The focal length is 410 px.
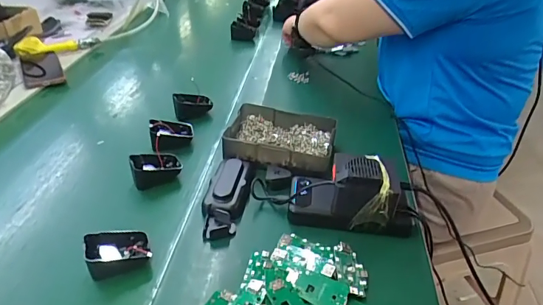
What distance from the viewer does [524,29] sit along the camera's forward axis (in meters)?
0.684

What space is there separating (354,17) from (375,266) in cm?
51.3

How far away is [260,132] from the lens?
0.670 meters

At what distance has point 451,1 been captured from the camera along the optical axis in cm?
68.6

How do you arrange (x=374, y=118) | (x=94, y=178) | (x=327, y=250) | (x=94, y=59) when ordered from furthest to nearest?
1. (x=94, y=59)
2. (x=374, y=118)
3. (x=94, y=178)
4. (x=327, y=250)

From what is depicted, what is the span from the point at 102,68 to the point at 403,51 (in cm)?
73.1

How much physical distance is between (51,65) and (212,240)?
766 mm

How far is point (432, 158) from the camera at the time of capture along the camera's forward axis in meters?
0.755

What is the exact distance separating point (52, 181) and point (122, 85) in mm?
343

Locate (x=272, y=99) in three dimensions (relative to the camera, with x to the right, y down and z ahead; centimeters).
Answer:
(0.2, -10.9, 84.0)

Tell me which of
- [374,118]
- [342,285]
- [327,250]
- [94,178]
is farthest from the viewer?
[374,118]

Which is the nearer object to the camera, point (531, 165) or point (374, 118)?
point (374, 118)

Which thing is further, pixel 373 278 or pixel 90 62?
pixel 90 62

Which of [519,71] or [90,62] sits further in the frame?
[90,62]

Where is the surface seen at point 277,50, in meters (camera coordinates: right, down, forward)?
(0.016, -0.253, 1.016)

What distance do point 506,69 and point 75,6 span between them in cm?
123.1

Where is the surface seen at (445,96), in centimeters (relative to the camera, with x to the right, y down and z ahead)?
(30.9, -10.0, 72.8)

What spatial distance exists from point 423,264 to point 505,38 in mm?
446

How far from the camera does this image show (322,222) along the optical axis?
0.513m

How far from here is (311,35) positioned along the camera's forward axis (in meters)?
0.805

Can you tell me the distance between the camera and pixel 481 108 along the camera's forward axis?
0.734 m

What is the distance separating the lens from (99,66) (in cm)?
102.6

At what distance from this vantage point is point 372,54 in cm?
101.3
